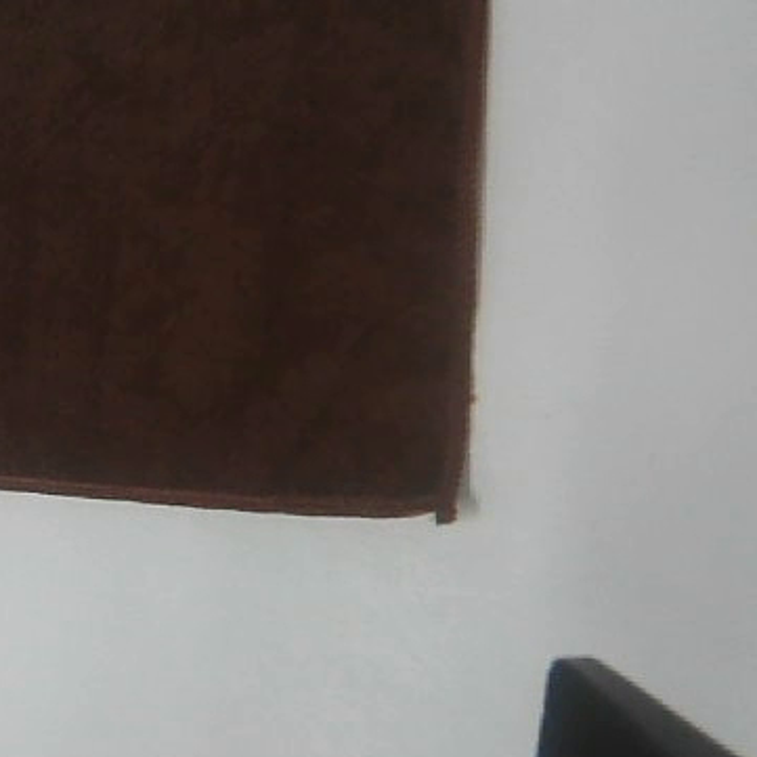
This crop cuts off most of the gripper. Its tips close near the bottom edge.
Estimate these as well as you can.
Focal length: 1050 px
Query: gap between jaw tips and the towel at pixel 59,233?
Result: roughly 23.9 cm
